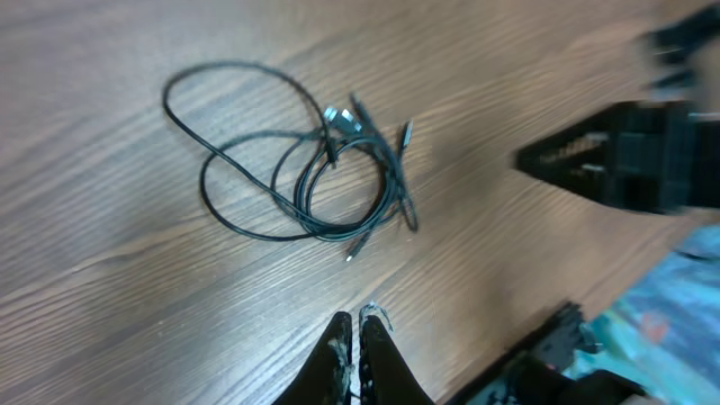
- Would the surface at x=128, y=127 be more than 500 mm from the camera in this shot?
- no
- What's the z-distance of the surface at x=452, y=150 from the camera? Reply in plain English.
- The surface at x=452, y=150 sits 483 mm from the camera.
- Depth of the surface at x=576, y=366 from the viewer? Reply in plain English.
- The camera is separated from the surface at x=576, y=366 by 559 mm.
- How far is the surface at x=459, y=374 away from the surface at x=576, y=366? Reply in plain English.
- The distance separating the surface at x=459, y=374 and the surface at x=576, y=366 is roughly 207 mm.
